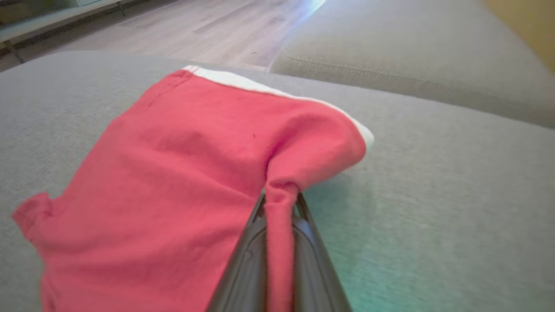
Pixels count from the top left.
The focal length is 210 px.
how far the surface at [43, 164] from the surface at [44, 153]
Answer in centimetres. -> 1.6
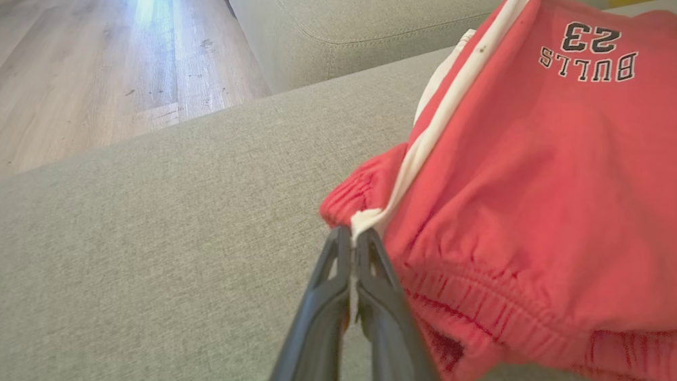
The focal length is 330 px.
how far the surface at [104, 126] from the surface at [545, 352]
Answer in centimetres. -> 116.9
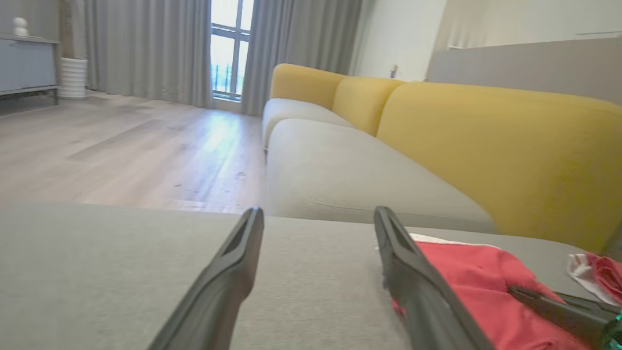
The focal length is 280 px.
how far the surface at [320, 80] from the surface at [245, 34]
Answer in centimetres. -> 139.5
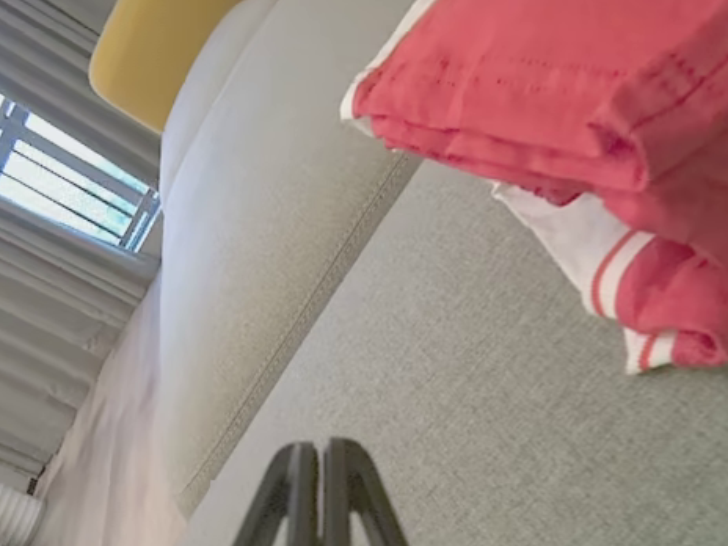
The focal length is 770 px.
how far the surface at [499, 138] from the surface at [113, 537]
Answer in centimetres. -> 215.5
